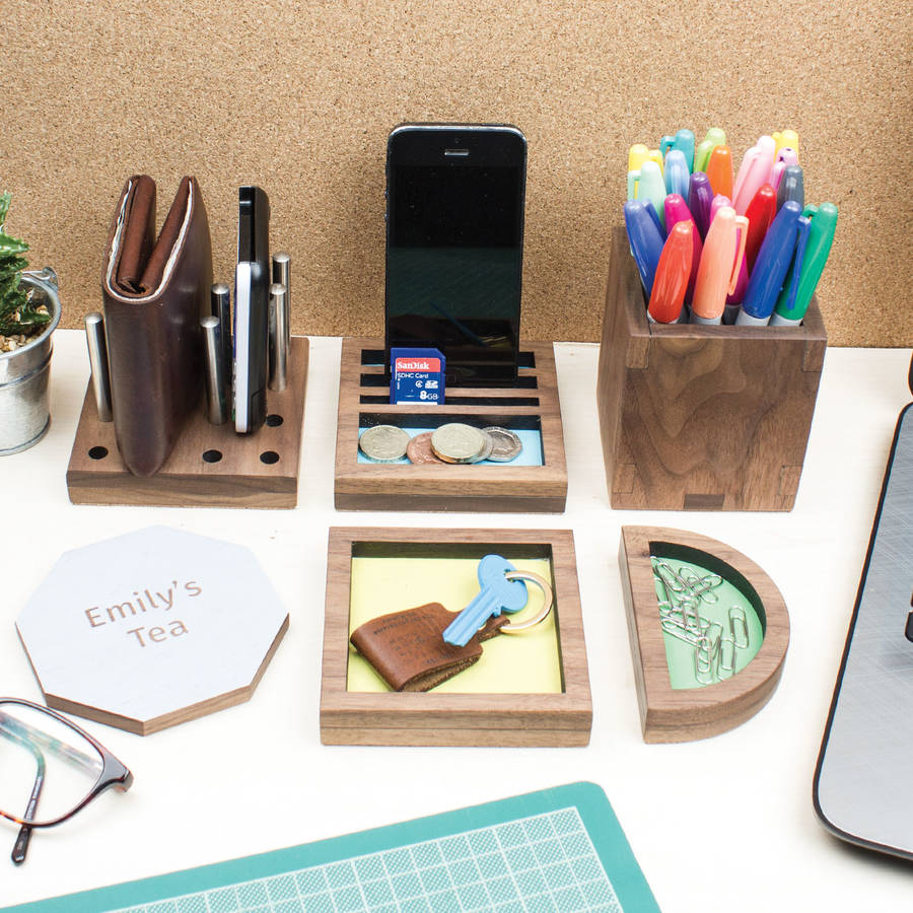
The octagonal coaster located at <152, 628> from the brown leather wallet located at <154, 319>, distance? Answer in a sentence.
Measured point to point, the octagonal coaster located at <152, 628> and the brown leather wallet located at <154, 319> are 122 mm apart.
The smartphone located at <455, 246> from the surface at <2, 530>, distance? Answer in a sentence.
Measured point to point, the smartphone located at <455, 246> and the surface at <2, 530> are 227 mm apart.
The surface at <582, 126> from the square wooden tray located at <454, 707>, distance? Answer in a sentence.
Measured point to point, the surface at <582, 126> and the square wooden tray located at <454, 707> are 284 mm apart.
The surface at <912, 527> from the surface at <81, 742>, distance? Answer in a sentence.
Measured point to point, the surface at <912, 527> and the surface at <81, 742> are 347 mm apart.
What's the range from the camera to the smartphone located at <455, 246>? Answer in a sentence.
Looking through the camera, the smartphone located at <455, 246> is about 744 mm away.
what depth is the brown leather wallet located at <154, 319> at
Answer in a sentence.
The z-distance from the camera to the brown leather wallet located at <154, 319> is 679 mm.
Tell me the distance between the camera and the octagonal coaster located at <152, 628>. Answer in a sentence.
Relative to the camera, the octagonal coaster located at <152, 628> sits at a depth of 663 mm.
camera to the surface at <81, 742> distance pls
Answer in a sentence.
The surface at <81, 742> appears at a camera distance of 628 mm.
